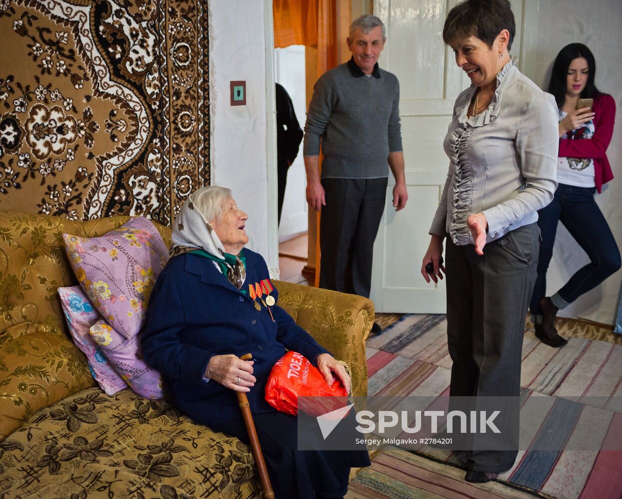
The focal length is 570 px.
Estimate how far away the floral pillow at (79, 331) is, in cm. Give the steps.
Opposite edges: (71, 286), (113, 395)
Real span ≈ 33.8 cm
Apparent span = sqrt((113 - 71)^2 + (395 - 286)^2) = 117 px
Depth = focal length * real span / apparent span = 570 * 33.8 / 117 = 164.7 cm
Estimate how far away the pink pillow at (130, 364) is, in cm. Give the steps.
Opposite edges: (102, 319), (159, 399)
Real span ≈ 27.7 cm
Apparent span = sqrt((159 - 102)^2 + (399 - 319)^2) = 98 px
Depth = focal length * real span / apparent span = 570 * 27.7 / 98 = 161.1 cm
